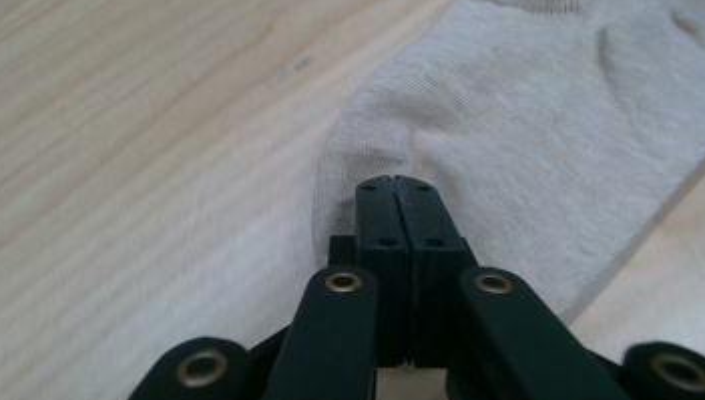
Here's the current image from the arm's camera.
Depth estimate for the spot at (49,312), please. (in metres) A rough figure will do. 0.12 metres
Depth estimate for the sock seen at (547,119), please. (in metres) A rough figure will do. 0.11 metres
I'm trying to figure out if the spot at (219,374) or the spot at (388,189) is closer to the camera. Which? The spot at (219,374)
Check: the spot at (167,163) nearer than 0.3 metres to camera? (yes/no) Yes
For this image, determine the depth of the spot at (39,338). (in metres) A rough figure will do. 0.11 metres
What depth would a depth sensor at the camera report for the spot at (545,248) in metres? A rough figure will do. 0.09 metres
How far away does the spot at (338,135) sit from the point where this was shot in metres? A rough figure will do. 0.11 metres
